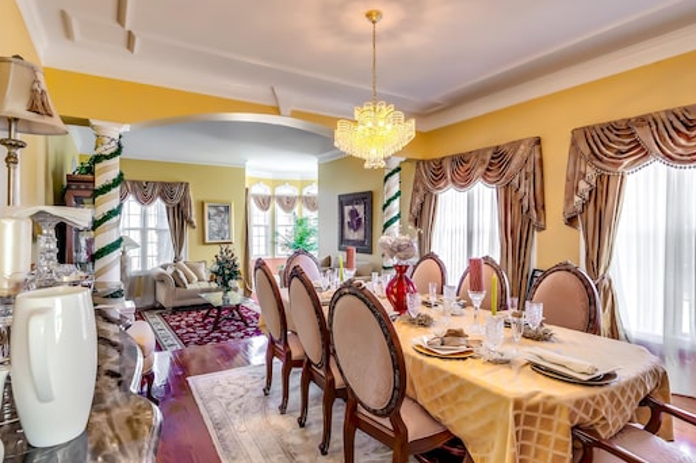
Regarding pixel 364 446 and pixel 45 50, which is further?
pixel 45 50

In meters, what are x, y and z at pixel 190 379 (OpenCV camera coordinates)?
(-1.42, 1.33, 3.28)

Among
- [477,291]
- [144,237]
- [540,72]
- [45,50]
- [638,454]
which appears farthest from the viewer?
[144,237]

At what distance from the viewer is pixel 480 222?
4611mm

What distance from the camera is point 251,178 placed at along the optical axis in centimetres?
945

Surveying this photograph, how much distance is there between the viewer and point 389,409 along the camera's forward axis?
5.35 ft

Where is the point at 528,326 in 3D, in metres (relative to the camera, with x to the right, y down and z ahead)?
(0.96, 0.51, 2.06)

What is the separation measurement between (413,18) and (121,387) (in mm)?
2842

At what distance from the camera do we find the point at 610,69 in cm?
338

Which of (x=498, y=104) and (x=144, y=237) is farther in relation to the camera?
(x=144, y=237)

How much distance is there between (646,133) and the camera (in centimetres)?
306

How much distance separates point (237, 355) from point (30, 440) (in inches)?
139

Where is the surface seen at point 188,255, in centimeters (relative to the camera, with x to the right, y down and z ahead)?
(-322, 48, 737)

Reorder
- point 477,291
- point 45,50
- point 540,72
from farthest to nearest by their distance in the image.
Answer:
1. point 540,72
2. point 45,50
3. point 477,291

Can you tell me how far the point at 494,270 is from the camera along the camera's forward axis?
2904 mm

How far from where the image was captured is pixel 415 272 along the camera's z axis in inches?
142

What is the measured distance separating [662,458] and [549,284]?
4.02 feet

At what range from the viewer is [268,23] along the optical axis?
275cm

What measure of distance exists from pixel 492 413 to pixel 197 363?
3147 mm

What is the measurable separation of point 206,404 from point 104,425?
7.84ft

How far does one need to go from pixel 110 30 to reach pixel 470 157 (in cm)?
375

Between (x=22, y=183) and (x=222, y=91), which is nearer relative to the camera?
(x=22, y=183)

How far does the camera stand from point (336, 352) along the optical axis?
6.21 feet
